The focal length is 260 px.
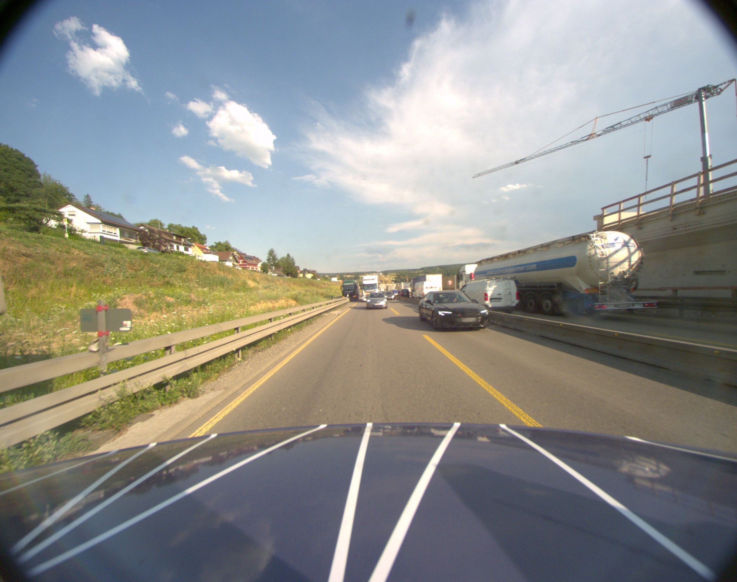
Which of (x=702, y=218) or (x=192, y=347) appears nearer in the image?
(x=192, y=347)

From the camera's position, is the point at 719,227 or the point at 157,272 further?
the point at 157,272

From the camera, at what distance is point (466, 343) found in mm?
7598

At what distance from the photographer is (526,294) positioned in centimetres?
1490

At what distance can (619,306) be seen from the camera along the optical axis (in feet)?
32.7

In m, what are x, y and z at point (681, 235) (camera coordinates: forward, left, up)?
(12.94, -15.58, 2.92)

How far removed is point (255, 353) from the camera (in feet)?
23.2

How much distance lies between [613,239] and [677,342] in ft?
16.1

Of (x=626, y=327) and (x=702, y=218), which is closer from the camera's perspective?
(x=626, y=327)

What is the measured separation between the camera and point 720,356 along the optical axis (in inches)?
220

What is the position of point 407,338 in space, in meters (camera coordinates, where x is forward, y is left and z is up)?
(8.68, -1.25, -1.50)

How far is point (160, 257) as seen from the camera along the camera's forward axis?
31.6 metres

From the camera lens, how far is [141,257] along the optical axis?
3231 centimetres

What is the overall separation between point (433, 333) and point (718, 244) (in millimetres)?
15064

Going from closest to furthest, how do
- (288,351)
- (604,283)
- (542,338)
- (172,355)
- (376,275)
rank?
(172,355), (288,351), (542,338), (604,283), (376,275)

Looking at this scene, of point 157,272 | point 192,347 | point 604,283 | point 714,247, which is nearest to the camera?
point 192,347

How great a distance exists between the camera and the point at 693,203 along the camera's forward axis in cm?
1236

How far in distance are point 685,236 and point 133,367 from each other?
2125cm

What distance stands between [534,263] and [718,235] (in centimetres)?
743

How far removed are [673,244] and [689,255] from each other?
0.85m

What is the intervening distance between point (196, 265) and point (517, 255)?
39.4 meters

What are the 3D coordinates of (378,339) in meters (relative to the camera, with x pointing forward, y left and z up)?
(8.73, -0.28, -1.54)

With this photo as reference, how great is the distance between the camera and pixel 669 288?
14.5m
